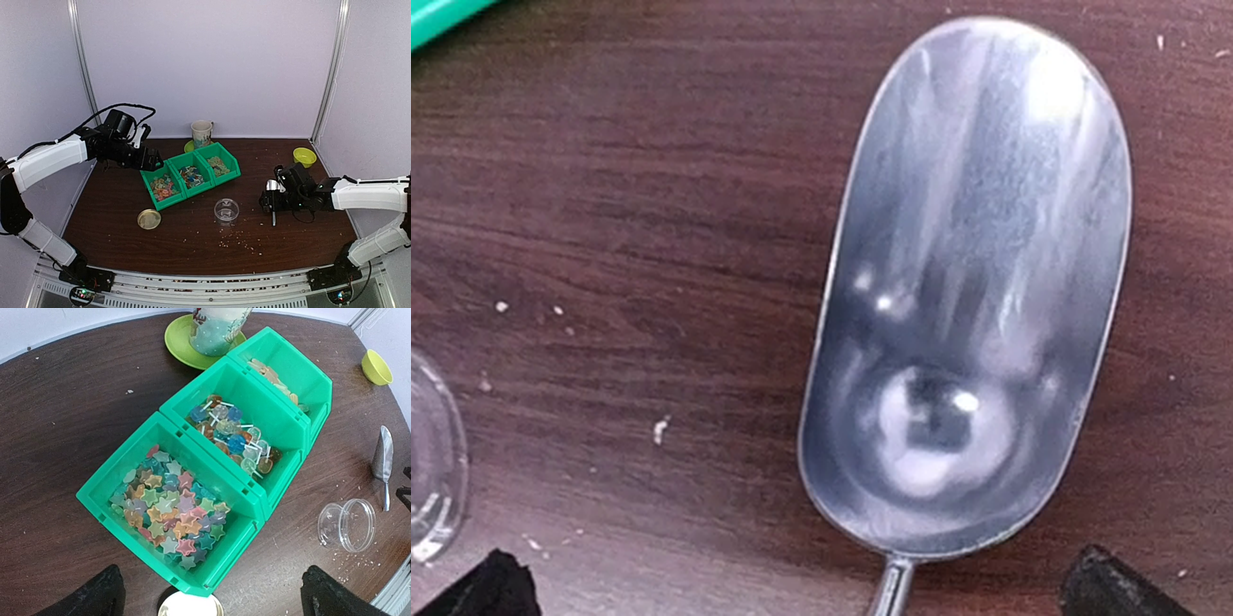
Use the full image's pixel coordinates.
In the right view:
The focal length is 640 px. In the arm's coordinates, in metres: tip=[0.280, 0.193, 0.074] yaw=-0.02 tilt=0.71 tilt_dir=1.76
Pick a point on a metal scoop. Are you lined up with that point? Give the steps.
Metal scoop: pixel (965, 294)
Where the gripper would land if lowered straight down: (841, 533)
Error right in the picture ≈ 0.031 m
Error up in the picture ≈ 0.052 m
Picture right, in the arm's axes = (cos(yaw), sin(yaw)) = (cos(-0.02), sin(-0.02)) = (1.000, -0.020)
Picture up, in the arm's axes = (-sin(yaw), cos(yaw)) = (0.020, 1.000)
Move = error right · picture right + error up · picture up = 0.031 · (1.000, -0.020) + 0.052 · (0.020, 1.000) = (0.032, 0.051) m
Goal = tip + move = (0.280, 0.193) + (0.032, 0.051) = (0.312, 0.244) m
Length of the move = √(0.032² + 0.051²) = 0.060 m
Lined up (within 0.02 m)? 0.060 ≥ 0.02, so no
